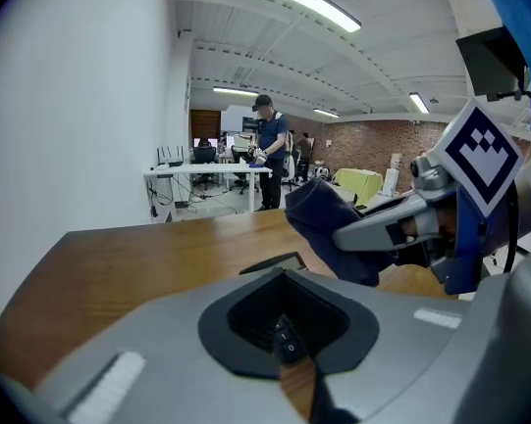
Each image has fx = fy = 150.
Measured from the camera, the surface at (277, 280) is 93 millimetres away.
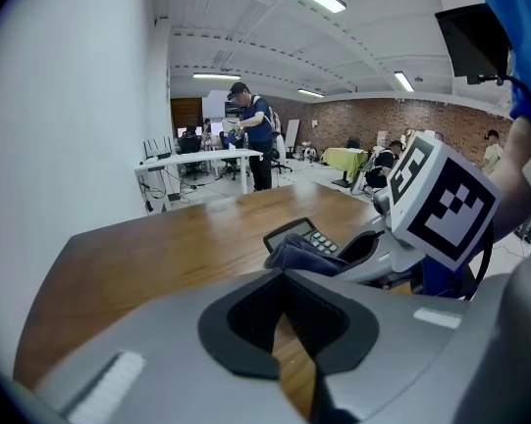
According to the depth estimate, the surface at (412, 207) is 62 millimetres from the camera.
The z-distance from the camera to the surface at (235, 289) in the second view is 81 millimetres.
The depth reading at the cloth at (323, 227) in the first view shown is 150 millimetres.
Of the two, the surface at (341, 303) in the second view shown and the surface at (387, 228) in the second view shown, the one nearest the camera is the surface at (341, 303) in the second view shown.
